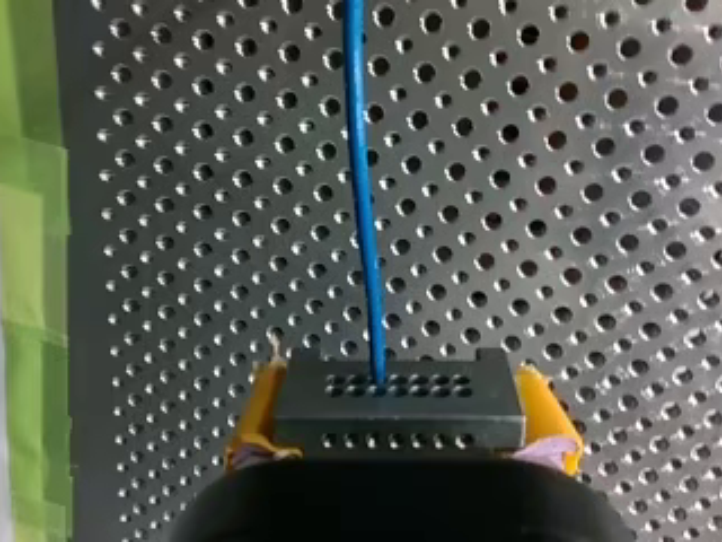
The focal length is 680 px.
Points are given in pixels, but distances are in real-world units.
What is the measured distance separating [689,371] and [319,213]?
0.192 m

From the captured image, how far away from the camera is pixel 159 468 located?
40.8cm

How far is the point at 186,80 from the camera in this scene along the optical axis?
1.041 ft

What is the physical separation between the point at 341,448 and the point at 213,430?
0.302 m

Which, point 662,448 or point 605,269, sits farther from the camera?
point 662,448

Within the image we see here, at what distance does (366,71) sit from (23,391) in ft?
0.919

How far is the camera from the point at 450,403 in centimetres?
10.5

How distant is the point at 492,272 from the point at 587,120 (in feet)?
0.258

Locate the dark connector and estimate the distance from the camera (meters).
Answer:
[400,391], 0.110 meters

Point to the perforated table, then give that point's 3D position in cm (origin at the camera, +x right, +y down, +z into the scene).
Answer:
(639, 226), at (12.2, -1.9, 29.5)

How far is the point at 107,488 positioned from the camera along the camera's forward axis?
1.391 ft

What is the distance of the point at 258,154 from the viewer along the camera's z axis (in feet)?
1.058

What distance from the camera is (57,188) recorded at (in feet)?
1.161

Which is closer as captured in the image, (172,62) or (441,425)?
(441,425)

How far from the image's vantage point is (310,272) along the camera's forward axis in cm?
34.0

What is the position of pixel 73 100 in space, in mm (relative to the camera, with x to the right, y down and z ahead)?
(-137, -81, 334)

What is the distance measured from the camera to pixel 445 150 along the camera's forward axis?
302mm

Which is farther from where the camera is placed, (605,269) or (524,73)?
(605,269)

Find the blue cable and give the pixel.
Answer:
(359, 170)

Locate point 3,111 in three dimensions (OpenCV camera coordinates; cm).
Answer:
(-17.6, -7.8, 34.5)
